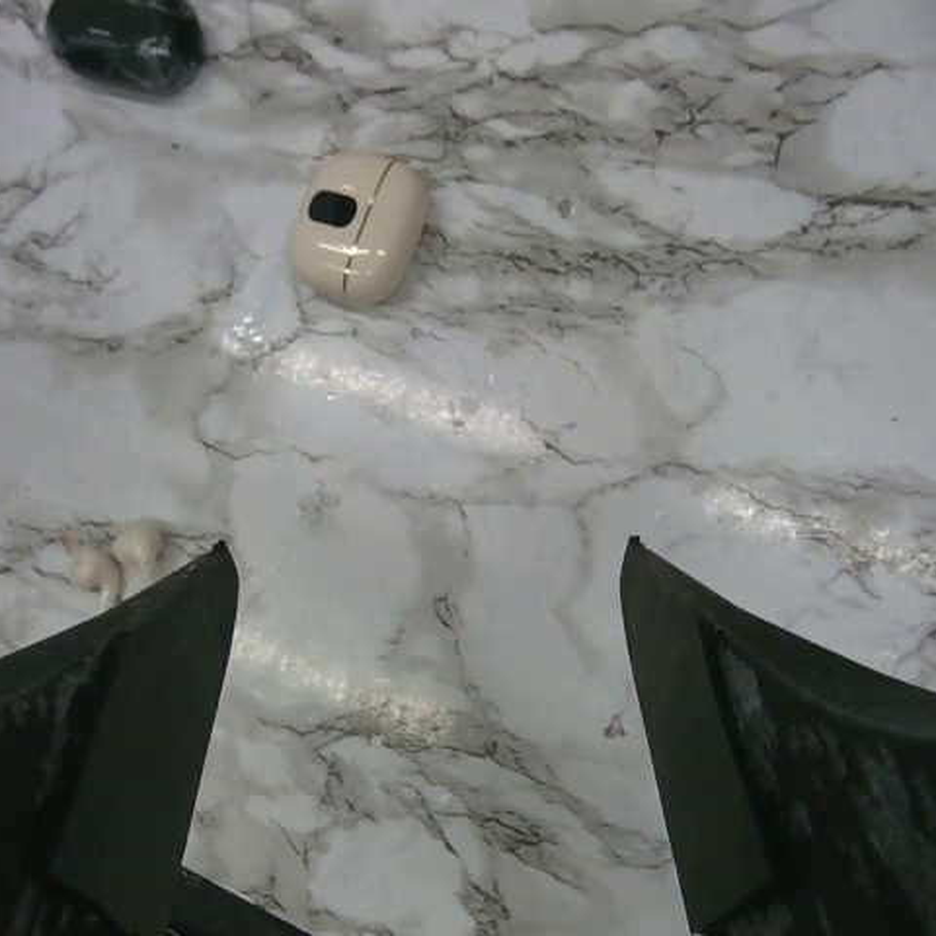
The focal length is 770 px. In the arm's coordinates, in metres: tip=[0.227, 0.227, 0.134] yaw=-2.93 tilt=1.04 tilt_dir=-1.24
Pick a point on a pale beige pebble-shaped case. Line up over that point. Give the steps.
Pale beige pebble-shaped case: at (359, 225)
Spot straight below the gripper: (513, 580)
Error right in the picture: about -0.047 m
Error up in the picture: about 0.124 m
Picture right, in the arm's axes = (cos(yaw), sin(yaw)) = (cos(-2.93), sin(-2.93)) = (-0.978, -0.210)
Picture up, in the arm's axes = (-sin(yaw), cos(yaw)) = (0.210, -0.978)
Move = error right * picture right + error up * picture up = -0.047 * (-0.978, -0.210) + 0.124 * (0.210, -0.978) = (0.072, -0.111) m
Target = tip + move = (0.227, 0.227) + (0.072, -0.111) = (0.299, 0.116) m
Length of the move = sqrt(0.072^2 + (-0.111)^2) = 0.132 m
Lined up to begin with (within 0.02 m)? 0.132 >= 0.02, so no
